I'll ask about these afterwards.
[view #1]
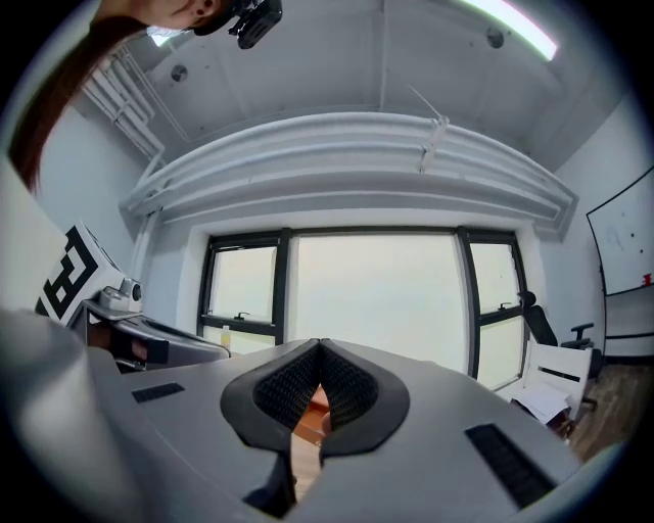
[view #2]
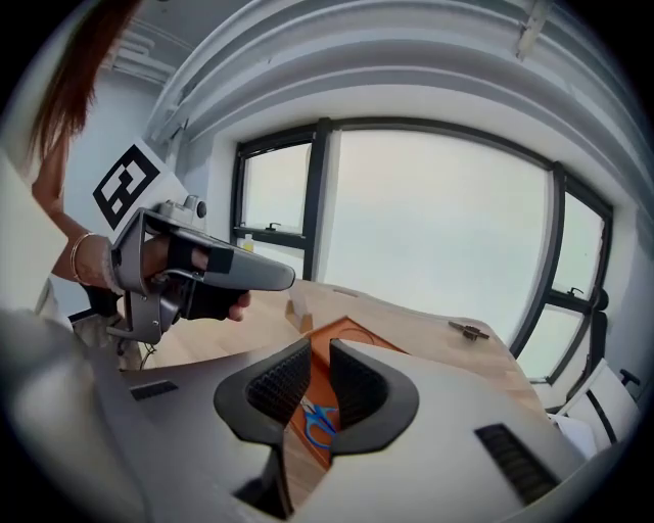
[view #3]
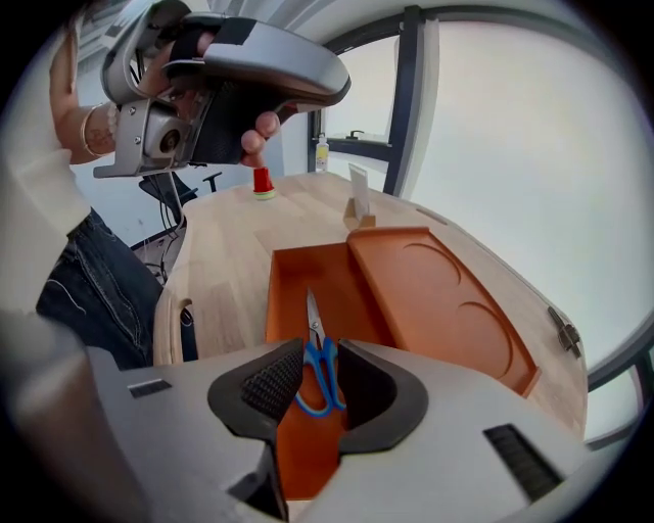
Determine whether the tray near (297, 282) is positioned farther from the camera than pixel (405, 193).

No.

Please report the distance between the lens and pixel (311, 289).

~8.2 in.

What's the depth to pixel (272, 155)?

~43.1 in.

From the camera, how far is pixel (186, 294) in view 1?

~43.2 in.

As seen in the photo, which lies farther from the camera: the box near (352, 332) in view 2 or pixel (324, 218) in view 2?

Pixel (324, 218) in view 2.

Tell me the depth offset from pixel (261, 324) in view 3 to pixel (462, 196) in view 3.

~15.3 in.

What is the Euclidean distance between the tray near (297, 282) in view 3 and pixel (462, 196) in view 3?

~33.6 in.

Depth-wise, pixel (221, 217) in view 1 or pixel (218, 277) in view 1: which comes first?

Pixel (221, 217) in view 1.

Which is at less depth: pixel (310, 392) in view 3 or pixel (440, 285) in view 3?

Pixel (310, 392) in view 3.

